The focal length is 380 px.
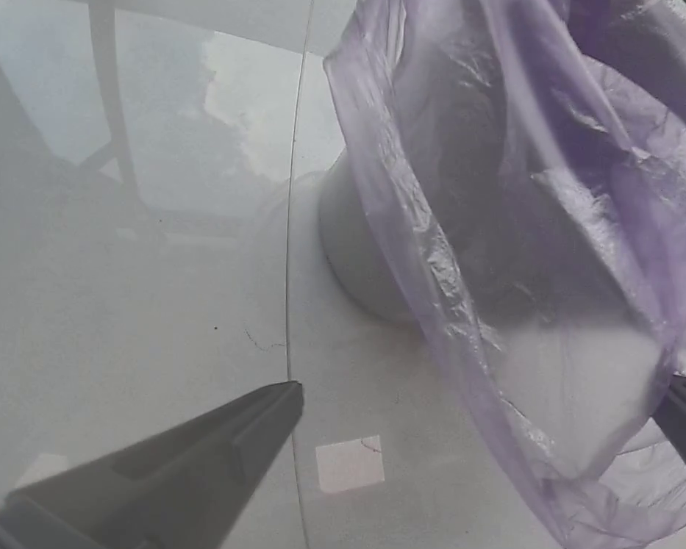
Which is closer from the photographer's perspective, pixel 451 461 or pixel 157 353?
pixel 157 353

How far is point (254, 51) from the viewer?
30.1 cm

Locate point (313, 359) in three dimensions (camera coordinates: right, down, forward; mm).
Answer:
(-22, 61, 284)

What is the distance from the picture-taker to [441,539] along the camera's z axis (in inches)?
11.42

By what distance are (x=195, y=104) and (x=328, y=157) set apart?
4.45 inches

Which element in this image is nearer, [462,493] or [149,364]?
[149,364]

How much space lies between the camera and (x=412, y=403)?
0.303m

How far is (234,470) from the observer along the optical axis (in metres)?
0.079

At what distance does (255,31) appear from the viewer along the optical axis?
30.3cm

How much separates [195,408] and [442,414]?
0.615 ft

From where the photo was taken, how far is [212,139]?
28.1 centimetres

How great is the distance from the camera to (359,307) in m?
0.302

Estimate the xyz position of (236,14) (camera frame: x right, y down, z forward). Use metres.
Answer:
(-0.110, -0.221, 0.299)

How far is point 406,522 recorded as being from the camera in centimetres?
28.4

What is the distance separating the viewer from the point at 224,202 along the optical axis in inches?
10.97

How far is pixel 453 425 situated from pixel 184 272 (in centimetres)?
23.8

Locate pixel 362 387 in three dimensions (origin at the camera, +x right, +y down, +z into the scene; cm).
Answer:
(1.2, 8.5, 29.2)

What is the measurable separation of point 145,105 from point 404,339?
0.266 meters

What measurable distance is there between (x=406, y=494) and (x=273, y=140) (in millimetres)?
294

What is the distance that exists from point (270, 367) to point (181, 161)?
15.5 cm

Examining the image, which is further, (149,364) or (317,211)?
(317,211)
